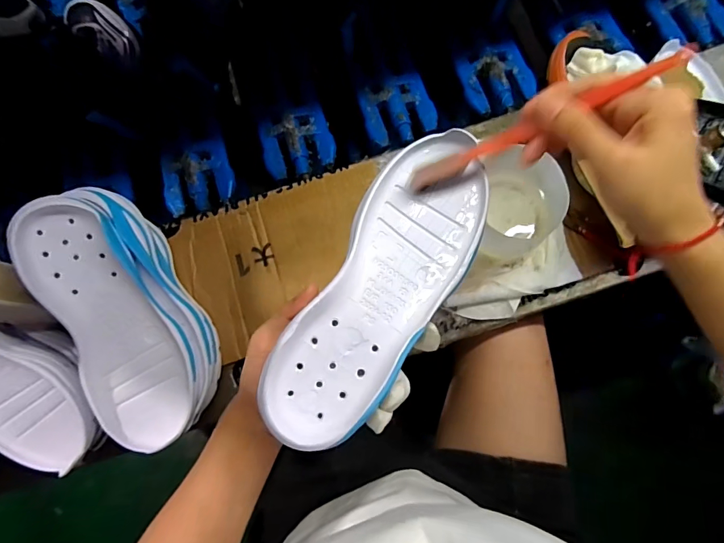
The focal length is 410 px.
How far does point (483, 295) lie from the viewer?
0.433 m

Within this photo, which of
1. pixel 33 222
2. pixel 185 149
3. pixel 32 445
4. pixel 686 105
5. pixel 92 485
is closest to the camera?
pixel 686 105

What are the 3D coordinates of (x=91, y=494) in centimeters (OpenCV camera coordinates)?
(-75.1, 62.4, 121.7)

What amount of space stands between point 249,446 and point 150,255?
207 mm

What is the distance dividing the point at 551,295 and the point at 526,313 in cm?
3.4

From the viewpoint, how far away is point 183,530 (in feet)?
1.036

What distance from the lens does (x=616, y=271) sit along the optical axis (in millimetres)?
443

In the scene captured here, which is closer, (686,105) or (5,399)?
(686,105)

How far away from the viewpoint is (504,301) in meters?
0.437

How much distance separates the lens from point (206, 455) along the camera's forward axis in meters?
0.328

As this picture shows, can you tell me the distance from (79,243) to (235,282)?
0.493 feet

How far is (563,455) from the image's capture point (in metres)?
0.487

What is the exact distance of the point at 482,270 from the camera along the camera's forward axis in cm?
44.7

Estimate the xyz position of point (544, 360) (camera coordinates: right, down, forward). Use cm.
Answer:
(22.4, 10.8, 48.7)

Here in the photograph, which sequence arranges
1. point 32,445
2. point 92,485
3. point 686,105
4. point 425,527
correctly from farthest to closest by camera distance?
point 92,485, point 32,445, point 425,527, point 686,105

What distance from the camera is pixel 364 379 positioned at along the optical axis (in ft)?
0.929

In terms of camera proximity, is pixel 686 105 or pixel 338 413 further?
pixel 338 413

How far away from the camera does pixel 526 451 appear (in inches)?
18.10

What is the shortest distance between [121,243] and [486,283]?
0.352 metres

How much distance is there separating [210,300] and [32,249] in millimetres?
164

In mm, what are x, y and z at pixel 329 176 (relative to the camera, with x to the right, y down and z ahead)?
(-37, -112, 494)

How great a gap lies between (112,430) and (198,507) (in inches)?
5.00

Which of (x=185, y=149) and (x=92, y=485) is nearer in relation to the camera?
(x=185, y=149)
